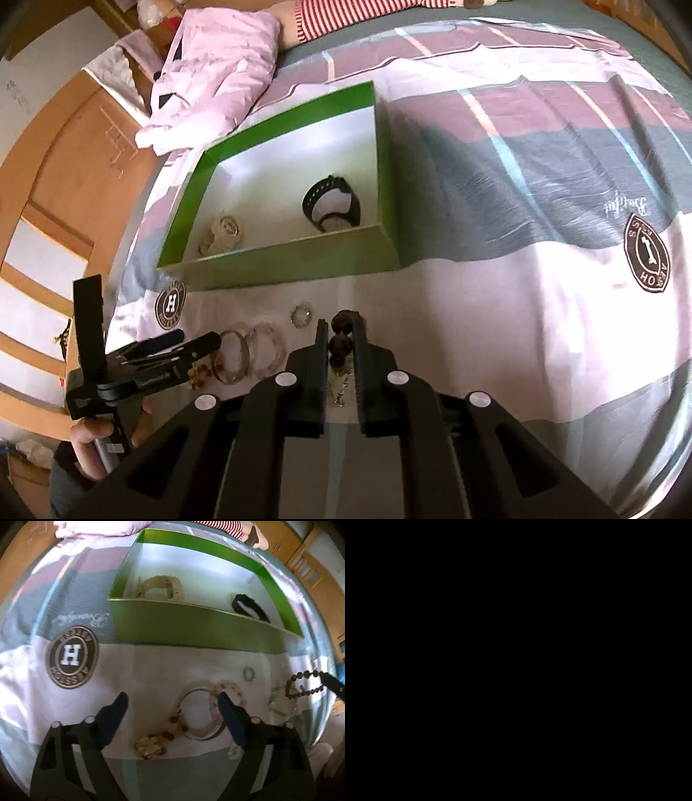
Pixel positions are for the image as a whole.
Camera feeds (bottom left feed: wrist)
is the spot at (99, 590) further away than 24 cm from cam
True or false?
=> False
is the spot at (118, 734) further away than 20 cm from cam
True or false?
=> False
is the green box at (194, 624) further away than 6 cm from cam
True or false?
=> True
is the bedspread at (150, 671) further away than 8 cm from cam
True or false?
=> True
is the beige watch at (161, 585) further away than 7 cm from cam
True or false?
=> True
